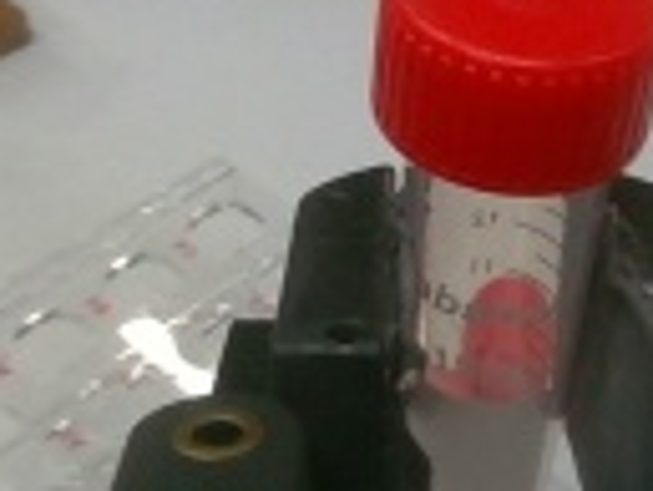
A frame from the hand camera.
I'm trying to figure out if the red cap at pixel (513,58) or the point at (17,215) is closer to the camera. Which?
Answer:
The red cap at pixel (513,58).
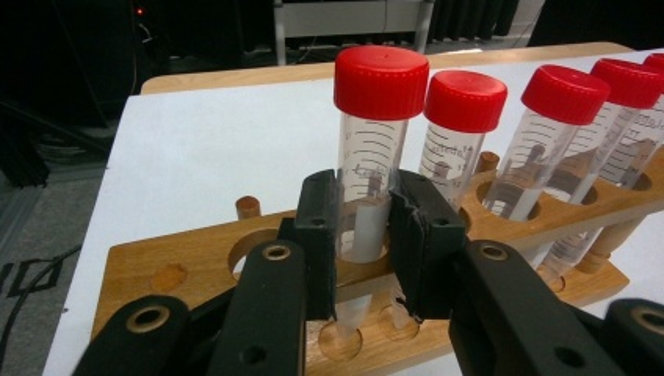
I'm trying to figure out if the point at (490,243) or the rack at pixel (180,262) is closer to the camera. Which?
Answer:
The point at (490,243).
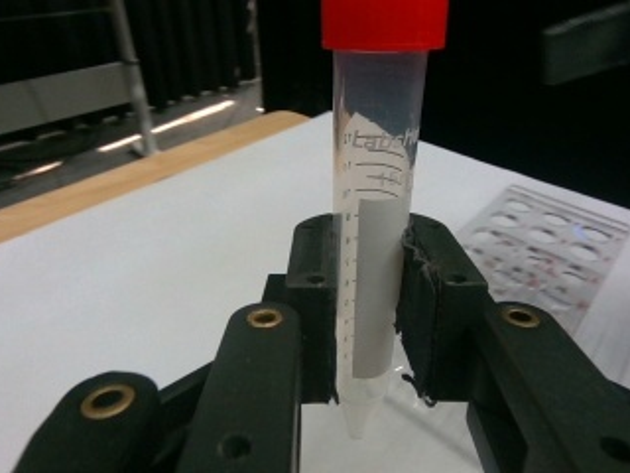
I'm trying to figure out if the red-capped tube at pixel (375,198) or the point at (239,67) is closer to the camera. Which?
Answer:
The red-capped tube at pixel (375,198).
